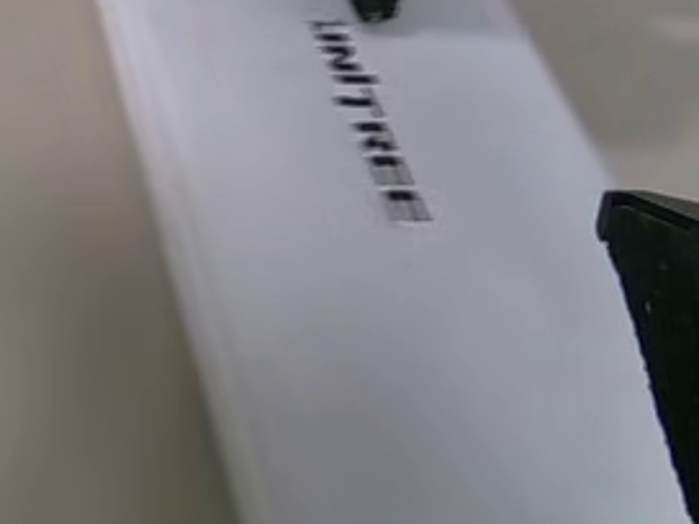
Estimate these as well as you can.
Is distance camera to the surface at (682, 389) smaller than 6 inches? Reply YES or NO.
YES
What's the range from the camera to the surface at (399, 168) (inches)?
8.5 inches
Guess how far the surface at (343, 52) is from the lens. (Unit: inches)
9.0 inches
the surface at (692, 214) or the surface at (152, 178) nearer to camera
the surface at (692, 214)
